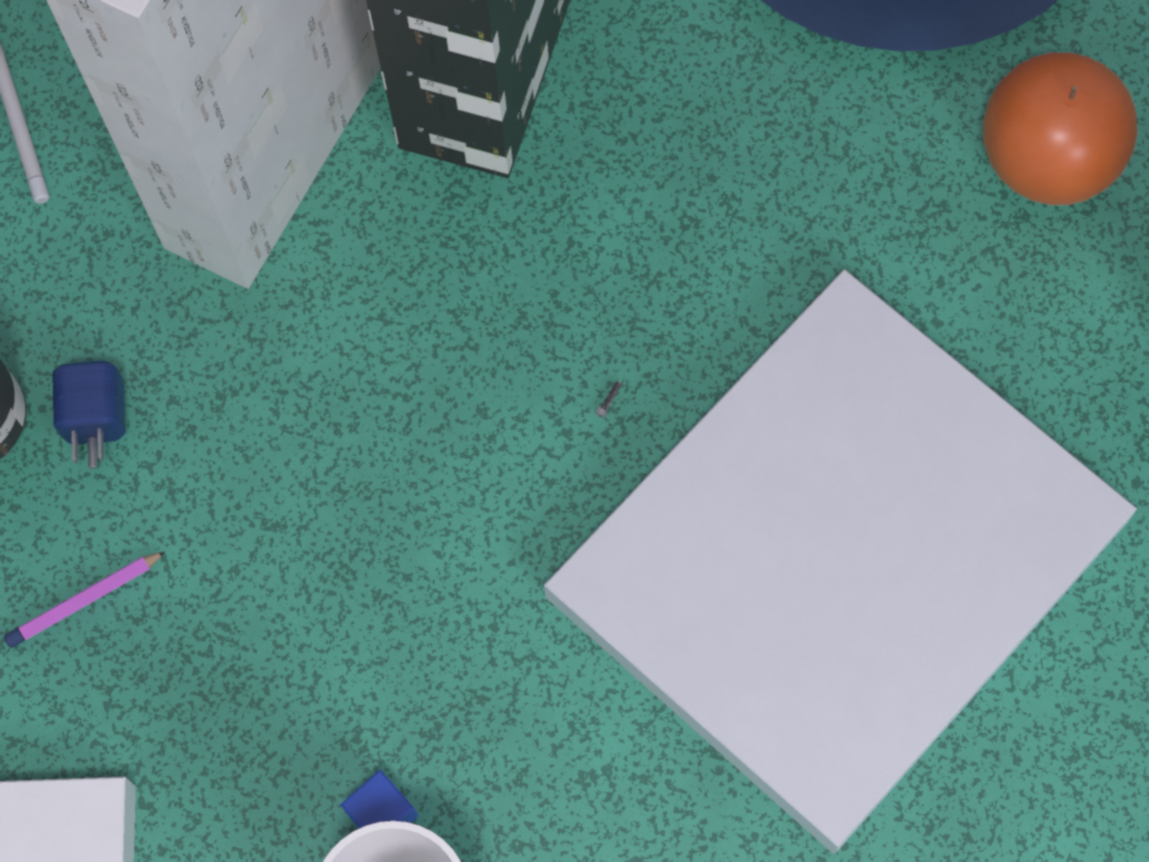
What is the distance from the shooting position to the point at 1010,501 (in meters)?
1.172

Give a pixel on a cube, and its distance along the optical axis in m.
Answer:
[378, 803], 1.133 m

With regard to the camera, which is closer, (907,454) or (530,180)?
(907,454)

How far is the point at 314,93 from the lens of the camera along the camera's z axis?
1202mm

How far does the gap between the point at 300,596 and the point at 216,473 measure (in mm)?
77

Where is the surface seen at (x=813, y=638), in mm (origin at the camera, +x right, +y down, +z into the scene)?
(113, 98, 1153)

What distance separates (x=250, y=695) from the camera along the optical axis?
1176 mm

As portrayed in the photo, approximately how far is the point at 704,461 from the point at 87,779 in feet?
1.081

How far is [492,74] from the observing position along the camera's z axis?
114.7 centimetres

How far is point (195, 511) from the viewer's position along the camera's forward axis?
1.206 m

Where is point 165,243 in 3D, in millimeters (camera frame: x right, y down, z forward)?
(-209, -96, 1242)

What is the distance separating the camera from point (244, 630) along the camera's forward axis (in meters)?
1.186

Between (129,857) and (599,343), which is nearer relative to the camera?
(129,857)

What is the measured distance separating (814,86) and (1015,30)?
111 millimetres

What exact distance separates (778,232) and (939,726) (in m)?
0.271

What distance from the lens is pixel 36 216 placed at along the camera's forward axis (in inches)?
49.57

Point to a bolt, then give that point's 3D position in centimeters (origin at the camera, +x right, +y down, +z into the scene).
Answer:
(608, 400), at (1.7, -1.5, 121.4)

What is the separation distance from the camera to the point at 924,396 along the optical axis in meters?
1.190
